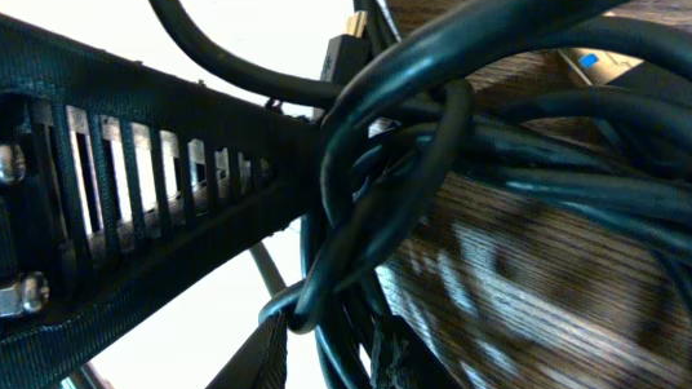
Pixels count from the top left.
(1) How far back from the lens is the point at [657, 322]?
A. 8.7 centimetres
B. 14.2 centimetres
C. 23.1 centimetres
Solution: A
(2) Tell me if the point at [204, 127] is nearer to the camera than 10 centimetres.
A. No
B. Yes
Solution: B
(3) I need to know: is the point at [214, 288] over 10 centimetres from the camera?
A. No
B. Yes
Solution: B
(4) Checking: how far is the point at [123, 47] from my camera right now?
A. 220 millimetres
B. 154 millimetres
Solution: A
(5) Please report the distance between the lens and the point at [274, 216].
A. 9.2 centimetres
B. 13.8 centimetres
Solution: A
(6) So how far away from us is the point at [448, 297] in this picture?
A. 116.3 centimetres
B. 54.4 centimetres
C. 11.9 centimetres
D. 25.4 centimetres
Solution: C
